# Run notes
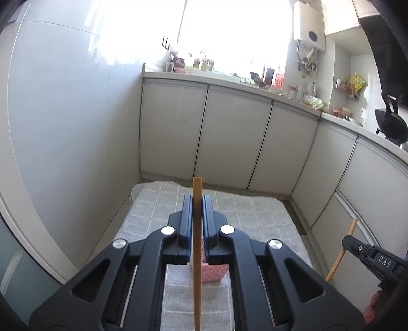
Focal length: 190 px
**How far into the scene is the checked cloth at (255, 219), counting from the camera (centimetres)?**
49

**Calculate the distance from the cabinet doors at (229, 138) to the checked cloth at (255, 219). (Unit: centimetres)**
55

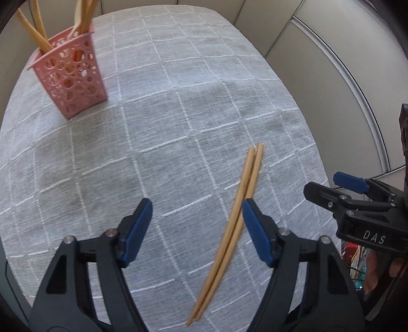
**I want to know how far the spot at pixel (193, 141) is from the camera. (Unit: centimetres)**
18

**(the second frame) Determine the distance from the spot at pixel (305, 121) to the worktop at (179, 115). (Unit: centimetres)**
23

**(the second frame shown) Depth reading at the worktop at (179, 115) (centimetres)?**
18

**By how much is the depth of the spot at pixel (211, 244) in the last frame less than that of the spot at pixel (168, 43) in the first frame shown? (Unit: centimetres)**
89

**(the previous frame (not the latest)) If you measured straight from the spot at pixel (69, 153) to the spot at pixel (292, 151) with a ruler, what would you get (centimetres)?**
119

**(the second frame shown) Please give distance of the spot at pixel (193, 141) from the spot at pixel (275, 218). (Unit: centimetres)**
14

